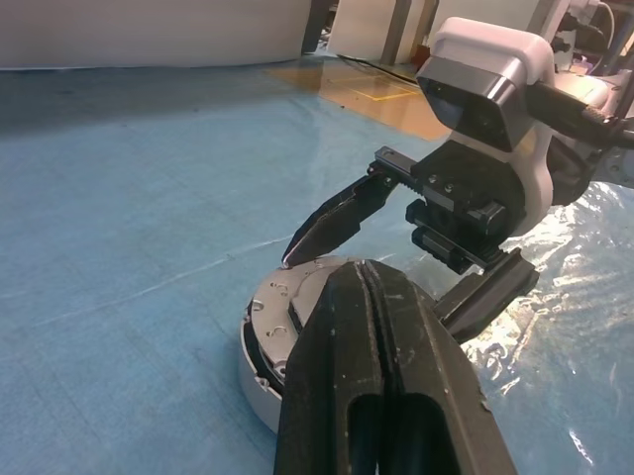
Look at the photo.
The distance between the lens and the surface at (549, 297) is 11.5 inches.
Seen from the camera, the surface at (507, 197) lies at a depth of 6.9 inches.
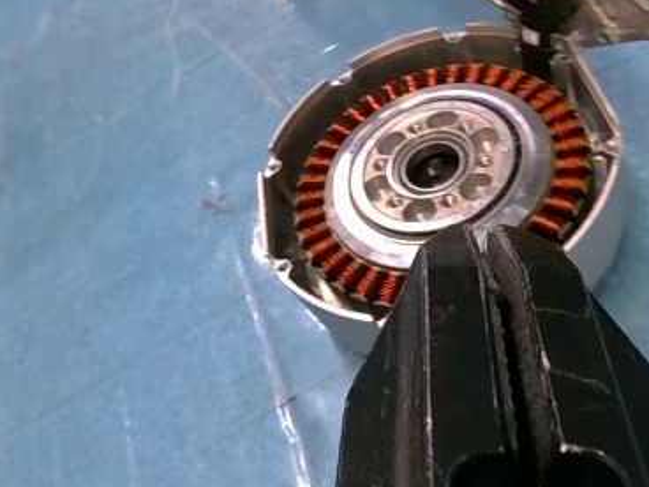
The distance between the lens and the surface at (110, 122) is 11.3 inches.
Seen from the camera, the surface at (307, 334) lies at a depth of 7.8 inches.
